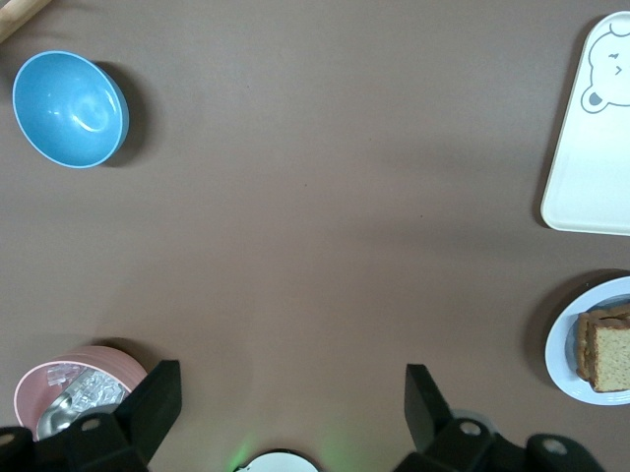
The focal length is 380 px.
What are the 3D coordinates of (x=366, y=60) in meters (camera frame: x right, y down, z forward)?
(0.061, -0.226, 0.476)

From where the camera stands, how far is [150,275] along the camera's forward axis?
0.58 meters

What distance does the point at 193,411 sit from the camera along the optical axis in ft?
2.18

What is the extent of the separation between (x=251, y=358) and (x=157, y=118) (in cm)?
39.0

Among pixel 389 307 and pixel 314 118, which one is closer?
pixel 314 118

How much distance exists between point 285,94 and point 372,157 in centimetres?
14.0

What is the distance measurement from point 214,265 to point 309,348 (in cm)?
20.1

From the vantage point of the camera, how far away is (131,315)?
607mm

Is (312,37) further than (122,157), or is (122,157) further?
(122,157)

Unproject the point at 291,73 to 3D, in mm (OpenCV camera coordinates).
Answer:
(-33, -213, 485)

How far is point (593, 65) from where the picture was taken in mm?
465

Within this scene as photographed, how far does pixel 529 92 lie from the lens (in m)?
0.48

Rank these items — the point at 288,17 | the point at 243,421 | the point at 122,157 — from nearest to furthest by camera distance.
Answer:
the point at 288,17 < the point at 122,157 < the point at 243,421

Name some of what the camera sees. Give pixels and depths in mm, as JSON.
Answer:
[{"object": "plate", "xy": [565, 347], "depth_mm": 564}]

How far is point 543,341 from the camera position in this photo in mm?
594

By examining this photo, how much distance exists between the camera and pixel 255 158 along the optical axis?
20.50 inches

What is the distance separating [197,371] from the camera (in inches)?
25.03

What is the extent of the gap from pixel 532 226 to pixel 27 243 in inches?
29.37
